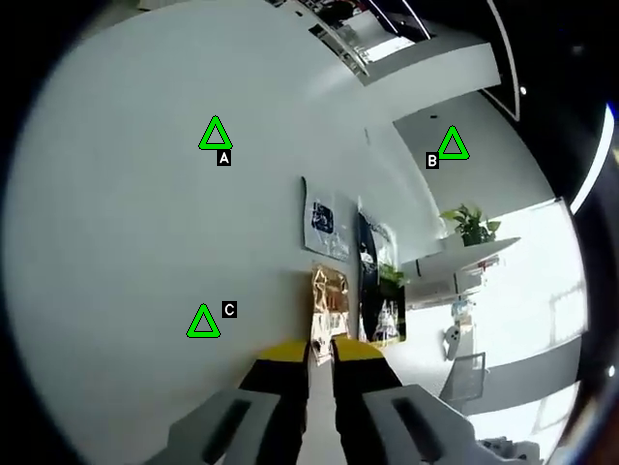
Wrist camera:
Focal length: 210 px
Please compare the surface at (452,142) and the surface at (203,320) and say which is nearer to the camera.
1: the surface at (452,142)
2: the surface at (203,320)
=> 2
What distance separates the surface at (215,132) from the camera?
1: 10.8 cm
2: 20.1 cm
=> 1
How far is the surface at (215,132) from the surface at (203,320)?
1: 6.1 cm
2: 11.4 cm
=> 2
